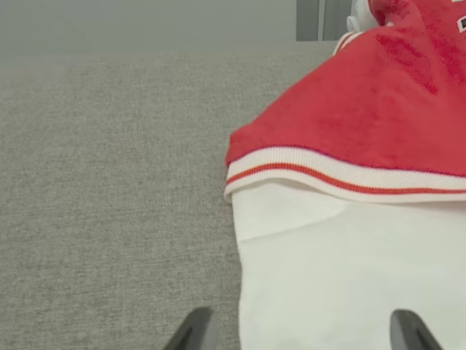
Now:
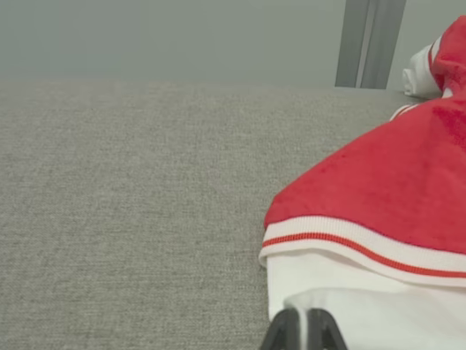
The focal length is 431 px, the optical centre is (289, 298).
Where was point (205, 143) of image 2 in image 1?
[149, 98]
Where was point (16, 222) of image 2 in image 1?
out of view
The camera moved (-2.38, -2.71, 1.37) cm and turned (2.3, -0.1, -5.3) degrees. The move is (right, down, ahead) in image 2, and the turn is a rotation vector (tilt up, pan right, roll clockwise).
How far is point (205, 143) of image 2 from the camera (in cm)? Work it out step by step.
Same point in image 1: (149, 98)
Lens distortion: small
Corrected for the turn = (149, 98) rotated by (-2.3, 0.1, 5.3) degrees = (170, 107)
Parallax in y = 107 − 143 = -36 px
Pixels from centre = 107 − 298 = -191 px
Depth = (focal length × move down − pixels from centre × move ahead) / parallax = (431 × (-2.71) − (-191) × 1.37) / (-36) = (-1168.01 − (-261.67)) / (-36) = -906.34 / (-36) = 25.2 cm
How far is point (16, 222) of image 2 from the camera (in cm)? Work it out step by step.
Same point in image 1: out of view, so can't triangulate
Estimated depth ≈ 18.7 cm
